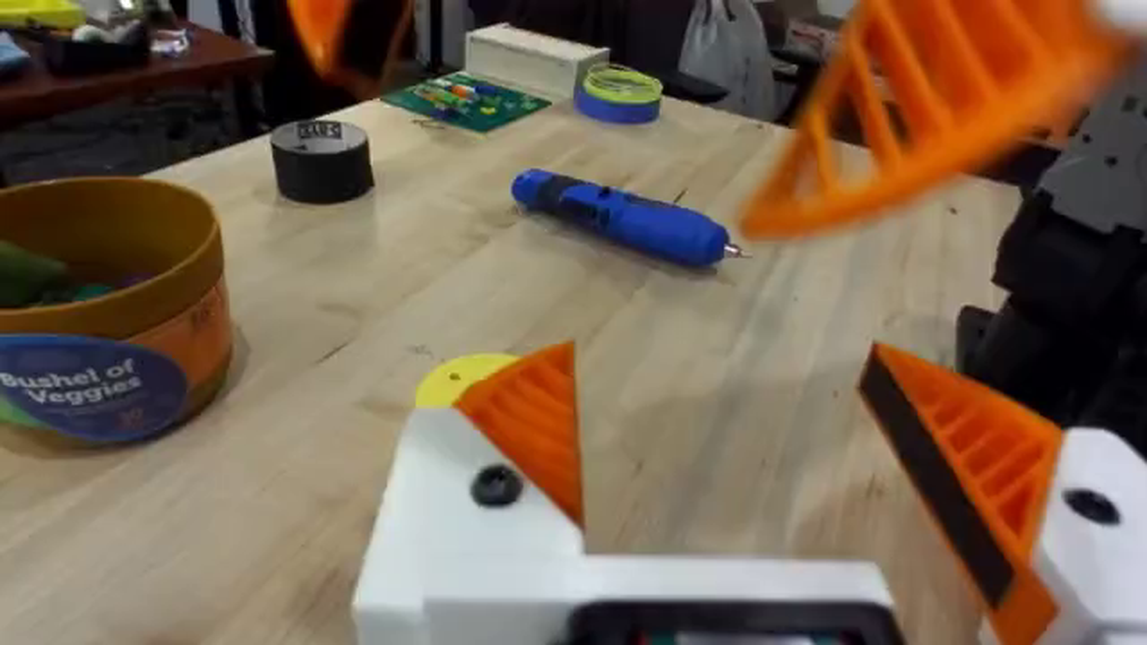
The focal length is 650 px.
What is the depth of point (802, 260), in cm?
61.2
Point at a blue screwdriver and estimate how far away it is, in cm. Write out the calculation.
Position in the image: (622, 214)
Opposite edges: (616, 243), (632, 193)
Apparent size = √((632 − 616)² + (243 − 193)²) = 52 px
True size ≈ 4.6 cm
Depth = focal length × true size / apparent size = 650 × 4.6 / 52 = 57.5 cm
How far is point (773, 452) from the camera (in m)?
0.402
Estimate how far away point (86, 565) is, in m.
0.295
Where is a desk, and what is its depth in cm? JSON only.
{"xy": [717, 384], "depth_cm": 45.0}
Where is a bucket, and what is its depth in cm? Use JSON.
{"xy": [103, 314], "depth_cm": 29.5}
